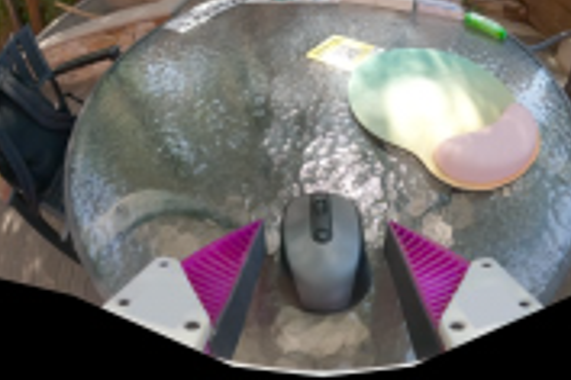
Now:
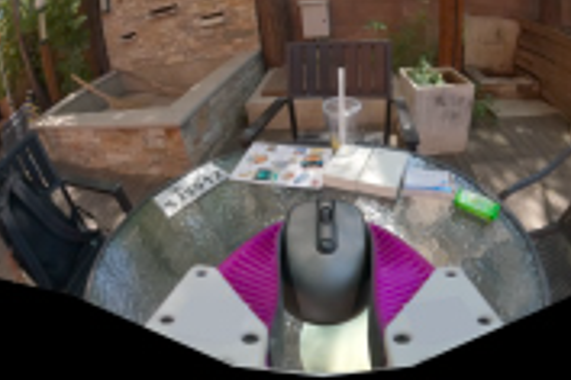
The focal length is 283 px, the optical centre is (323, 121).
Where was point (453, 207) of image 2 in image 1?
[464, 26]
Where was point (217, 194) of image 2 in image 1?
[233, 16]
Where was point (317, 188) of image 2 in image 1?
[336, 1]
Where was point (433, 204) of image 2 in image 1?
[446, 24]
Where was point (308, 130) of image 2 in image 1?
hidden
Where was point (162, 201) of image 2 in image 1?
[174, 24]
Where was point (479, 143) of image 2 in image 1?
hidden
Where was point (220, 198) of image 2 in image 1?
[238, 13]
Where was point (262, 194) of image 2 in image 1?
[281, 7]
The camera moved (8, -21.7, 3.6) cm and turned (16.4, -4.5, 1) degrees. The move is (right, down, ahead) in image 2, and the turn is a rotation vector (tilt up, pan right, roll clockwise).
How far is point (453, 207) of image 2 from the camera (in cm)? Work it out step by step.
Match in image 1: (464, 26)
Lens distortion: too large to triangulate
Depth ≈ 47.1 cm
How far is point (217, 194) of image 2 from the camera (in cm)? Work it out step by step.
Match in image 1: (233, 16)
Lens distortion: too large to triangulate
Depth ≈ 55.5 cm
